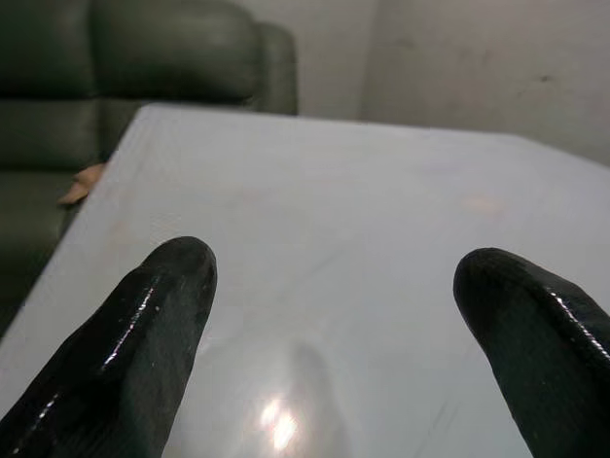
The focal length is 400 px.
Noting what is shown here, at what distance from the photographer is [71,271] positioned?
0.231m

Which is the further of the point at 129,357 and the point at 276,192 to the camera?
the point at 276,192

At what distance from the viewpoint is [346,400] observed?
0.174m

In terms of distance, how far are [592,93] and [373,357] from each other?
911 mm

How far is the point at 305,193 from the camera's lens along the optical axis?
39.3 centimetres

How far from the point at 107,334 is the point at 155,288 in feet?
0.040

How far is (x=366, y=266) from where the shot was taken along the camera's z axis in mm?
279

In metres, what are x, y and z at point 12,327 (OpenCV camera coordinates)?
(-0.139, 0.047, 0.187)

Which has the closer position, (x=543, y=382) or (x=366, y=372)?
(x=543, y=382)

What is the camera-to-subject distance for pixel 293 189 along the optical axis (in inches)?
15.84

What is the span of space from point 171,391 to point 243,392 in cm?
10.2

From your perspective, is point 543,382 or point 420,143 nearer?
point 543,382

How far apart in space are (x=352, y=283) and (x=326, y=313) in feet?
0.128

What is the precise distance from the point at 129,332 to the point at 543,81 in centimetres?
106.6

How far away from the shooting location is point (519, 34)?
0.927 meters

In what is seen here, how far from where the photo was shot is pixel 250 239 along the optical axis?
0.964 ft

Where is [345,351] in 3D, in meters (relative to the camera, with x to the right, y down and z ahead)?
(0.021, 0.063, 0.201)

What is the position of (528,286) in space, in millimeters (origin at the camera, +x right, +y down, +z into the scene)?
(43, 11, 75)

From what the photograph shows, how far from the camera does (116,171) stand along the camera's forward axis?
386 millimetres

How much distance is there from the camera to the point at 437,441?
159mm

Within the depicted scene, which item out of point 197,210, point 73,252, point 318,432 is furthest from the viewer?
point 197,210

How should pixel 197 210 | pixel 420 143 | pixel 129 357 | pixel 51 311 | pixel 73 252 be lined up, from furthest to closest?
pixel 420 143 → pixel 197 210 → pixel 73 252 → pixel 51 311 → pixel 129 357

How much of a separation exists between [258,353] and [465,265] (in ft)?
0.408
